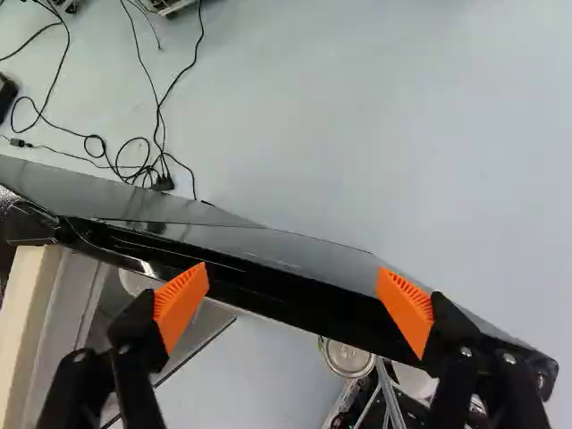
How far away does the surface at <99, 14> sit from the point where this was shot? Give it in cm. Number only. 135.1
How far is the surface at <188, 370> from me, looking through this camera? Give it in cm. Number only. 104.2
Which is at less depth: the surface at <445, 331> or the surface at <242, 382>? surface at <445, 331>
